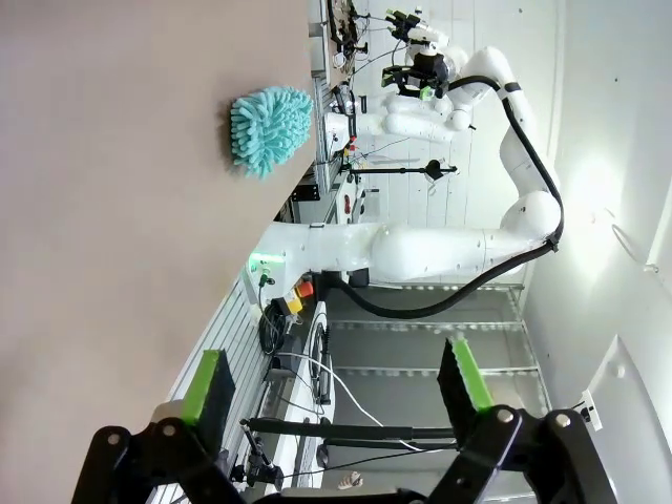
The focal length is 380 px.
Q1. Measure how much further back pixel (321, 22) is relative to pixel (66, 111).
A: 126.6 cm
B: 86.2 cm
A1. A

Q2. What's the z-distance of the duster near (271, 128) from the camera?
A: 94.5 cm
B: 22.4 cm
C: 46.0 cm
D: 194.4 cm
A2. C

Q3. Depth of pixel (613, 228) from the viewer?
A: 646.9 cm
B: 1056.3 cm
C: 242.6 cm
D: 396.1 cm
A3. C

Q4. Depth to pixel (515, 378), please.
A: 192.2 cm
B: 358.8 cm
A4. B

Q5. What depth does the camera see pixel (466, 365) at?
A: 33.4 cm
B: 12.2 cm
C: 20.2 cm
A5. B

